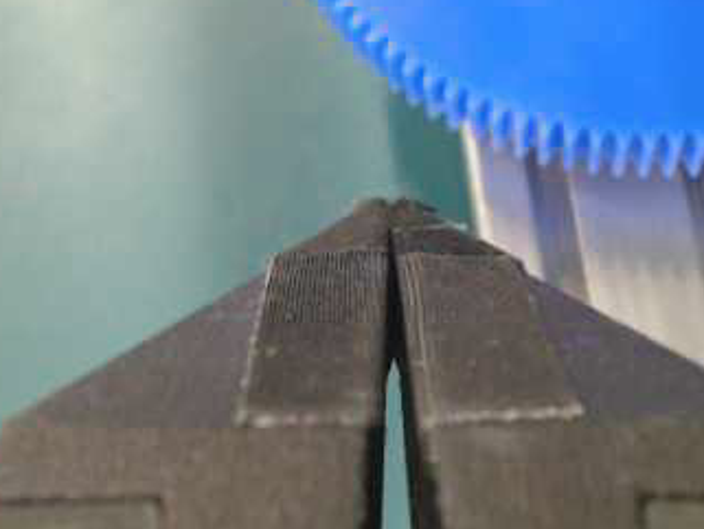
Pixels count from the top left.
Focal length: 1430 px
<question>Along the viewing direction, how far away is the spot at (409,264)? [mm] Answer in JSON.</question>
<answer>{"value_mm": 130}</answer>
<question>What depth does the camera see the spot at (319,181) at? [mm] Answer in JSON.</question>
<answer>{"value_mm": 288}</answer>
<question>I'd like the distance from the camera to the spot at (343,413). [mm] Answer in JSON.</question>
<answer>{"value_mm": 102}</answer>
